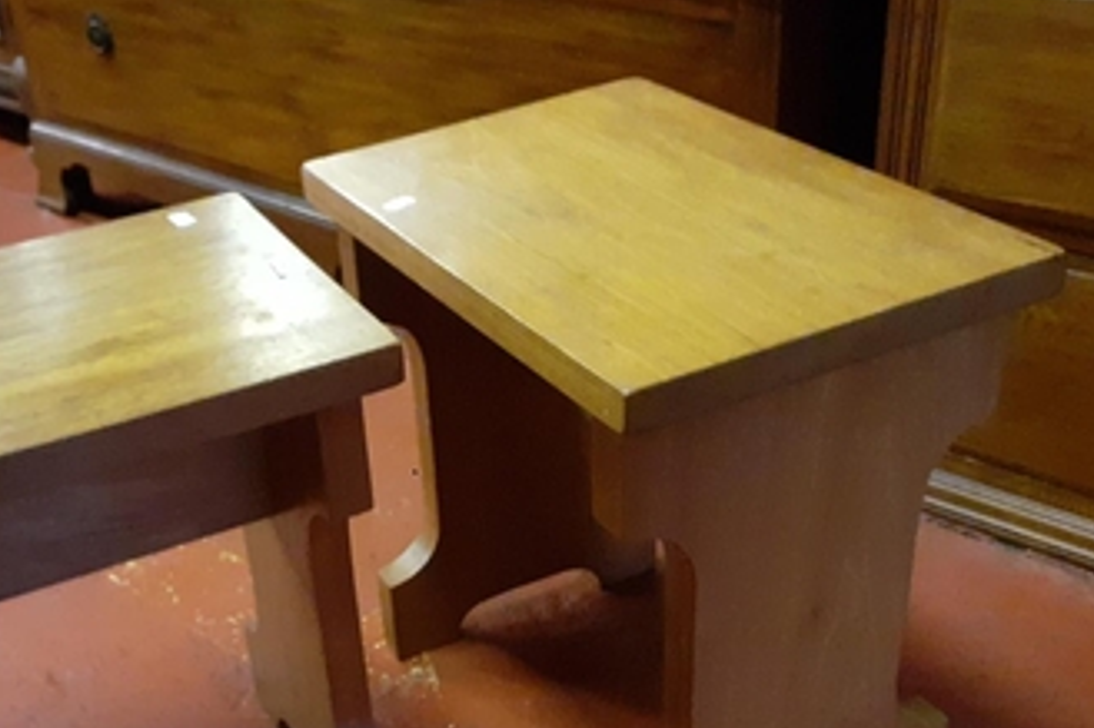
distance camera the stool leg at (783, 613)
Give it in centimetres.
128.2 centimetres.
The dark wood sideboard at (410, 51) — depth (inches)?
72.5 inches.
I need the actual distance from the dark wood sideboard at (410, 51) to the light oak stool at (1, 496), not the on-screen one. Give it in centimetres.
79.7 centimetres.
